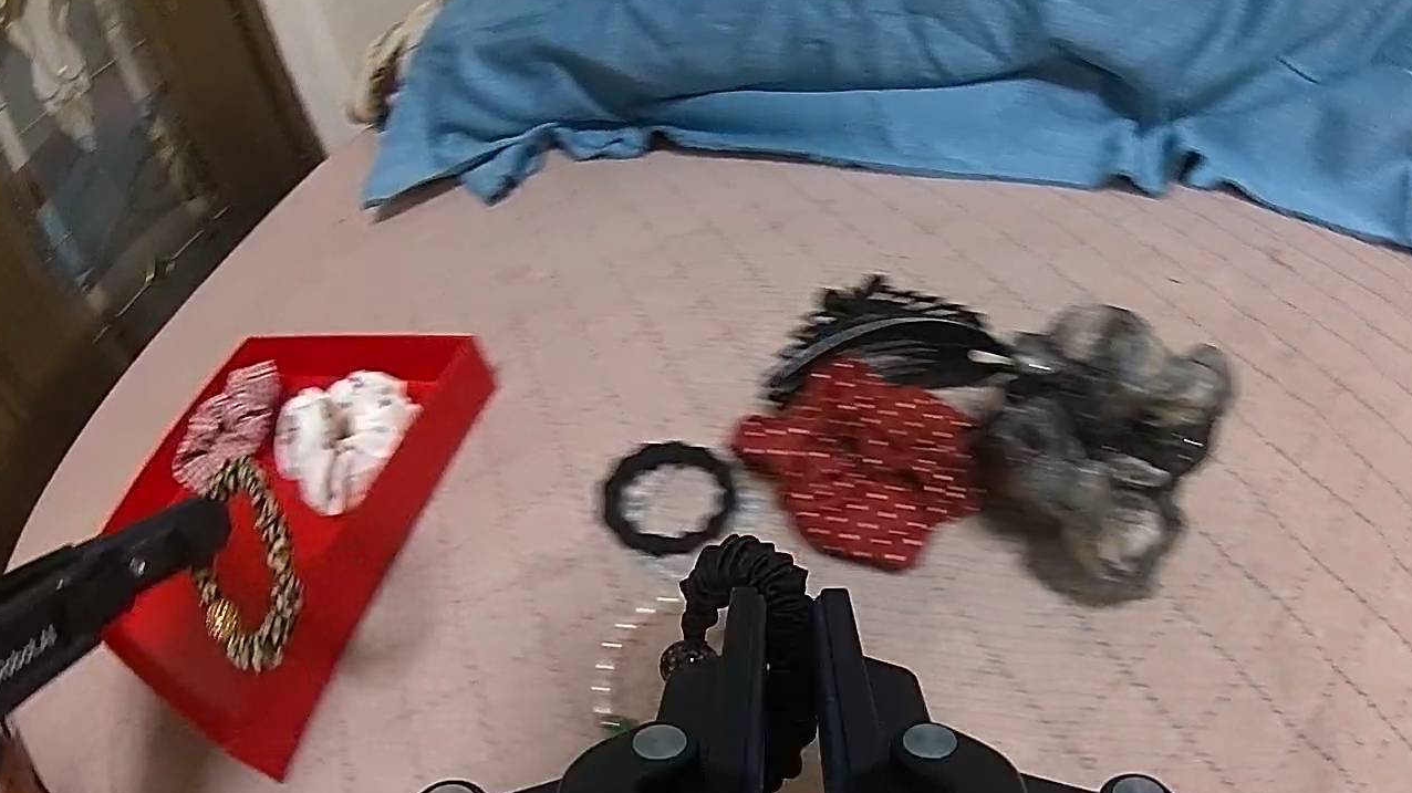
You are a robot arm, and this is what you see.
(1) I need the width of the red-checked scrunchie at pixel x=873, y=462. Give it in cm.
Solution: 7.2
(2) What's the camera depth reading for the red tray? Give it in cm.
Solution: 18.8
